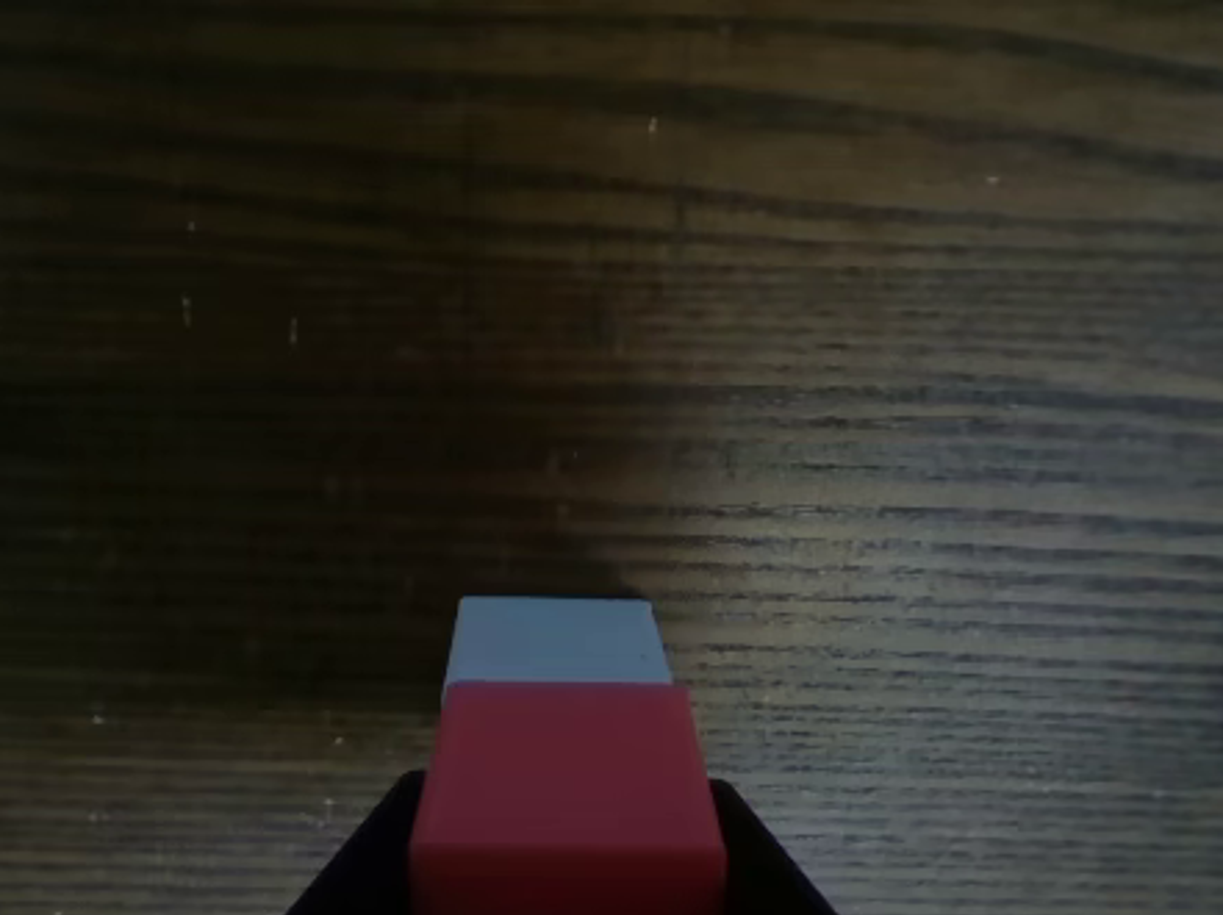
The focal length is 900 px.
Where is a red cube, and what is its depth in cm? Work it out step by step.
Location: (564, 849)
Edge pixels: (411, 840), (719, 840)
Size in the image = 719 - 411 = 308 px
Real size: about 2.6 cm
Distance from the camera = focal length * real size / size in the image = 900 * 2.6 / 308 = 7.6 cm
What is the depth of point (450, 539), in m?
0.119
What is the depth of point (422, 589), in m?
0.121
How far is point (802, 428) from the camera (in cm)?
11.7
